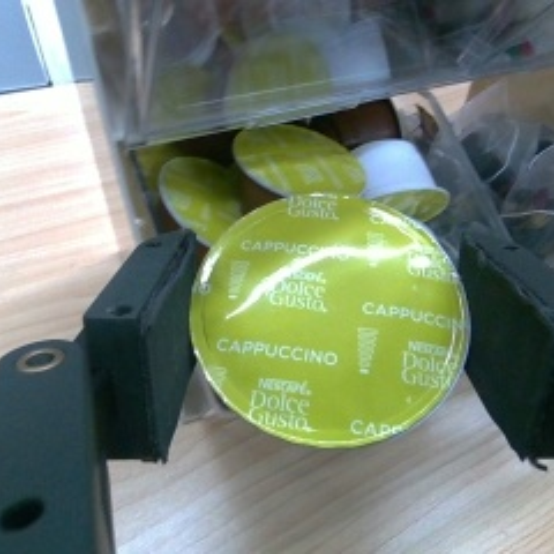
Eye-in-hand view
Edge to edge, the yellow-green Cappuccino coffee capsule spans five centimetres.
